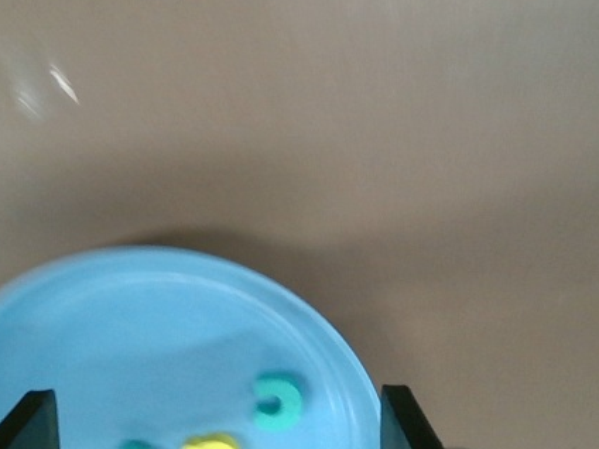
Is distance camera to the surface at (365,21) smaller than 0.17 meters? True or false?
Answer:
False
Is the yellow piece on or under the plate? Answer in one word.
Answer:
On
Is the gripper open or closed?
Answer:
It is open.
What's the camera's distance to the blue plate near (85,331)? Measure in m.
Answer:
0.234
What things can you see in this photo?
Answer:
A round plate with teal and yellow letter-like pieces on it, on a plain brownish surface, with dark gripper tips at the edge.
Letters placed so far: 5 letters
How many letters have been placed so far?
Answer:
5 letters
which is nearer, the surface at (168,373) or the surface at (144,12)
Answer:
surface at (144,12)
